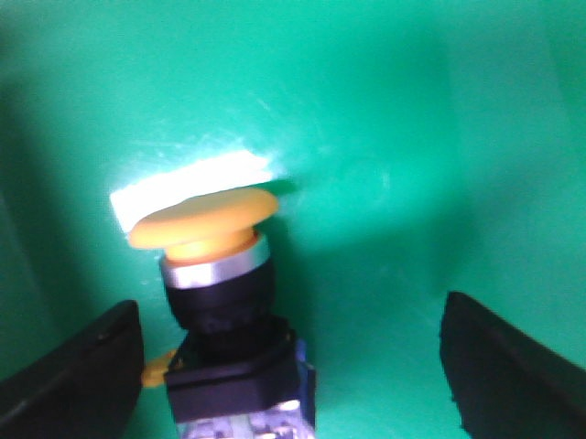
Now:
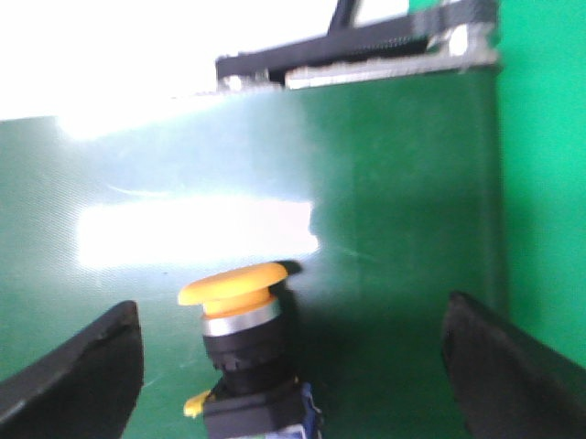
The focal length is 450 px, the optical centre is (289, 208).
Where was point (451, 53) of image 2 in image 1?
out of view
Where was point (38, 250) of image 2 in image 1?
out of view
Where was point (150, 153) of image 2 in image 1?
out of view
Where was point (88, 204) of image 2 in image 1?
out of view
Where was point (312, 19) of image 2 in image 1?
out of view
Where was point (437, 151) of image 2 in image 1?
out of view
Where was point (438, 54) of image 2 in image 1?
out of view
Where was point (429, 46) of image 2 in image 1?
out of view
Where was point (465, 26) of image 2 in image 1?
out of view
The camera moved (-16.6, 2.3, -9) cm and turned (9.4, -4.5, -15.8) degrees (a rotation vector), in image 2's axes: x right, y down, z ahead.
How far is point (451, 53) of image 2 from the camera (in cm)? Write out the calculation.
Match in image 1: out of view, so can't triangulate
Depth by eye ≈ 17.3 cm
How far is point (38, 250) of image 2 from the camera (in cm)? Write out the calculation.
Match in image 1: out of view, so can't triangulate
Depth by eye ≈ 19.3 cm
